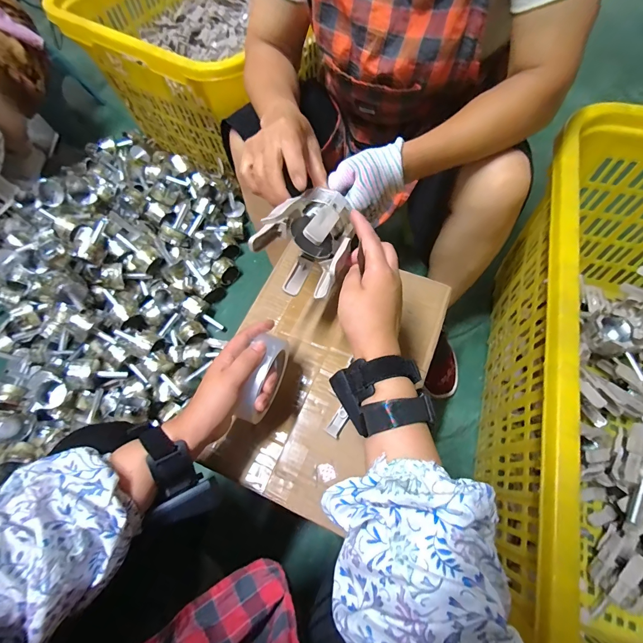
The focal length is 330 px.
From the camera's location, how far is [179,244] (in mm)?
872

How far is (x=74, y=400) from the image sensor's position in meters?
0.736

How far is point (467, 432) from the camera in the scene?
0.717 metres

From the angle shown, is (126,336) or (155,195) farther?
(155,195)

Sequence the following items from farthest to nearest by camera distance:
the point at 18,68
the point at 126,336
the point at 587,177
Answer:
1. the point at 18,68
2. the point at 126,336
3. the point at 587,177

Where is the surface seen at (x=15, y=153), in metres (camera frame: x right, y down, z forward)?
(-0.914, -0.502, 1.001)

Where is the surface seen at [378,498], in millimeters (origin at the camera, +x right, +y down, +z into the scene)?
(41, 127, 241)

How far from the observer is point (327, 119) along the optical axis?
1.945 feet

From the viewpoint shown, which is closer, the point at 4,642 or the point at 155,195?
the point at 4,642

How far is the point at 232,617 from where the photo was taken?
40.2cm

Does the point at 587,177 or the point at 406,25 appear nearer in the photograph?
the point at 406,25

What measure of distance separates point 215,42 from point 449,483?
1162 mm

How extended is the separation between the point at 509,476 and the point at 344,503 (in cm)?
35.7

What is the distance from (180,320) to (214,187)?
1.211ft

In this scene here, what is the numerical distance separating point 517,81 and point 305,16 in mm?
308

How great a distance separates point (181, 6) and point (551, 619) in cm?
153.6

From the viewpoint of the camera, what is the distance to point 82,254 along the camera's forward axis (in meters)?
0.751

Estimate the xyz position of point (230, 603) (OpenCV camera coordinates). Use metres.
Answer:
(-0.112, 0.349, 0.414)

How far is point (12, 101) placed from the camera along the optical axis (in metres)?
0.833

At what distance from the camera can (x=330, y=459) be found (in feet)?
1.382

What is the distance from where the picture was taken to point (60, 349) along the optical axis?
2.516ft

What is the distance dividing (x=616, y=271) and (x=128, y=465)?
1018mm

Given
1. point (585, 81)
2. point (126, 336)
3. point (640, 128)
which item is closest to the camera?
point (640, 128)
